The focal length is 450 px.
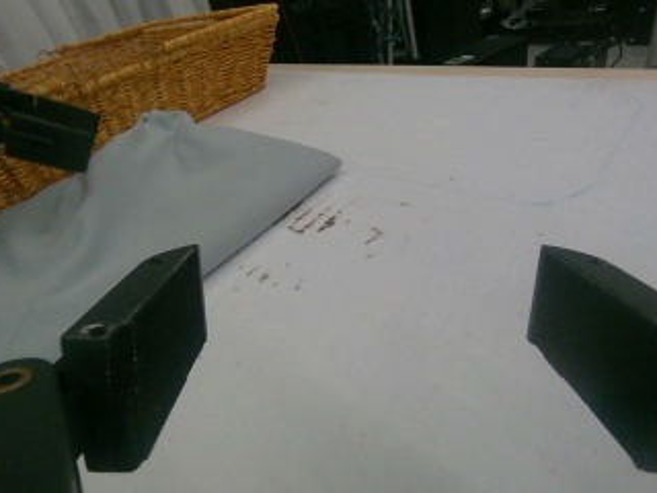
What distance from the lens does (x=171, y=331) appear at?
3.20 inches

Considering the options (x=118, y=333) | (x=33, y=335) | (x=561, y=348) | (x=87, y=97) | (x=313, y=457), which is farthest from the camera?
(x=87, y=97)

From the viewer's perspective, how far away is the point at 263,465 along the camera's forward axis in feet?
0.507

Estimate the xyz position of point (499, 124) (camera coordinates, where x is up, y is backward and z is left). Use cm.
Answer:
(9.2, -33.4, -12.8)

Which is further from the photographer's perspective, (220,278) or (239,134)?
(239,134)

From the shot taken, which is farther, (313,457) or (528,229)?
(528,229)

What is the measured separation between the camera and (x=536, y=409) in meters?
0.151

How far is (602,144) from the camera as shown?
0.281 meters

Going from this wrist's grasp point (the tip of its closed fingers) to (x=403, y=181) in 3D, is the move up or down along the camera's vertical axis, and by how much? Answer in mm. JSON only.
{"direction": "up", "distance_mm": 51}

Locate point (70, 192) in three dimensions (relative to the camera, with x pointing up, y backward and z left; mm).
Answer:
(37, -303, 177)

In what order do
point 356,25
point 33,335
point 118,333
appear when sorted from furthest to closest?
point 356,25 > point 33,335 > point 118,333

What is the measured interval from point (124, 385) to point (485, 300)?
0.162 meters

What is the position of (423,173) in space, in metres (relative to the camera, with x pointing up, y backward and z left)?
(0.048, -0.296, -0.063)

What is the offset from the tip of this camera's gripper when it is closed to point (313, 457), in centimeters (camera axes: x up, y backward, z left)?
(-6.4, -4.1, 1.3)

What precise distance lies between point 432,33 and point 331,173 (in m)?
2.308

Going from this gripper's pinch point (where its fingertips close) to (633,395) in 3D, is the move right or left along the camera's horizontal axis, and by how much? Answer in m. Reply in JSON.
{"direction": "right", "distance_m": 0.042}

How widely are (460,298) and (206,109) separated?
394 mm

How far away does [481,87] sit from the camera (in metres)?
0.406

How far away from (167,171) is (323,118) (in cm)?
17.4

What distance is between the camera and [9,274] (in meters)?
0.268

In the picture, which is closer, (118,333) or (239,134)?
(118,333)

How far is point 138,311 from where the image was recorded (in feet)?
0.232

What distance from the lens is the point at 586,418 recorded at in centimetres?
14.5

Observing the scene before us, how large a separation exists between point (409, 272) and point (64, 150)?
20.2 centimetres

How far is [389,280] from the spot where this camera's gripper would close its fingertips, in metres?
0.108

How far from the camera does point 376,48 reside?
217.7cm

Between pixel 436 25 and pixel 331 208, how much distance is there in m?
2.334
